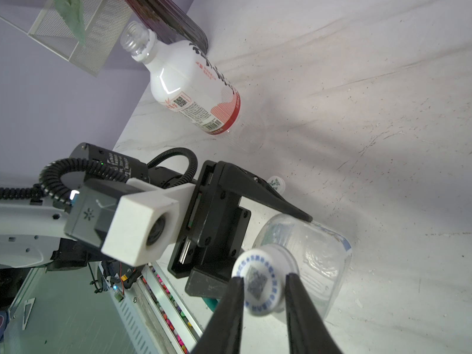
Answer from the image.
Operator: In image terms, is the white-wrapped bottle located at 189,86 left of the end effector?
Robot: Yes
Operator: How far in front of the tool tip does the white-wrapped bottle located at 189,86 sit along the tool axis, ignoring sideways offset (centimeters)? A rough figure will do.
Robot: 16
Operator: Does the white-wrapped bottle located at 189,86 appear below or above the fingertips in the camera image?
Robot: Above
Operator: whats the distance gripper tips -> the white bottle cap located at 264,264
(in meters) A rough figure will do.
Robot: 0.01
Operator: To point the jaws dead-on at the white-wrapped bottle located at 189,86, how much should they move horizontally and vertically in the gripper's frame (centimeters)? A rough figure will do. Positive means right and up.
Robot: -8, 7
